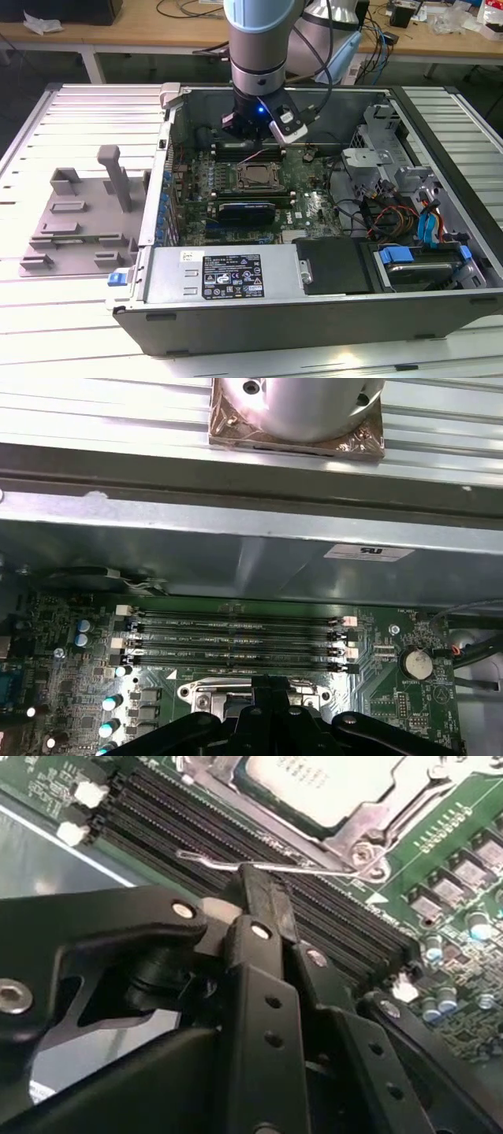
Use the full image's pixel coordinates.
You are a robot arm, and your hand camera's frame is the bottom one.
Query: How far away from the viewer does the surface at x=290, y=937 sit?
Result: 13.2 centimeters
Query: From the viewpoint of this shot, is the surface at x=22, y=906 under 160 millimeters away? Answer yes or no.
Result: yes
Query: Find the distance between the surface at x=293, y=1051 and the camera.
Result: 8.4 centimeters
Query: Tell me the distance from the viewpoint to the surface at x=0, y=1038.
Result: 6.4 centimeters
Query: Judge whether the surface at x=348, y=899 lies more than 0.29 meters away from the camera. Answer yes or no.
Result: no
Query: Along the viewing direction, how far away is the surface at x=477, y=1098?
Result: 10.3 centimeters
